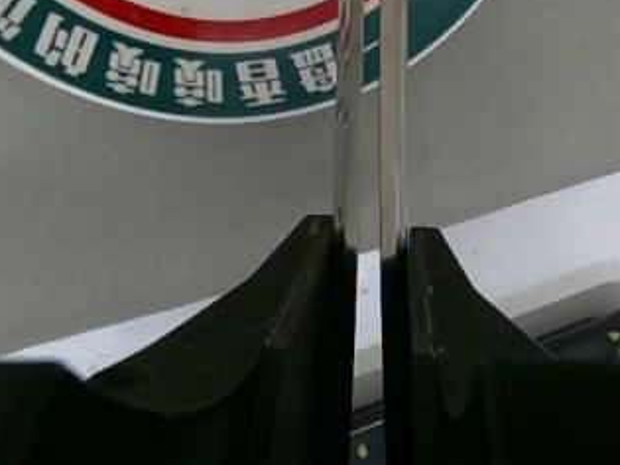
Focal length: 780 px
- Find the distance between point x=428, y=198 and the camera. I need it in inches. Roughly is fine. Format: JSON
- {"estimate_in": 11}
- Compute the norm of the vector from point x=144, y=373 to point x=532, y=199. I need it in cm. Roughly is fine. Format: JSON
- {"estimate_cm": 25}
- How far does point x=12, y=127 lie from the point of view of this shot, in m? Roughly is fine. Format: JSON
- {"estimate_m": 0.22}
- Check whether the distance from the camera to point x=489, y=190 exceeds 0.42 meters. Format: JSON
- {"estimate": false}
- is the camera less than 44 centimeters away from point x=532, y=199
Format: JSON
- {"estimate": true}
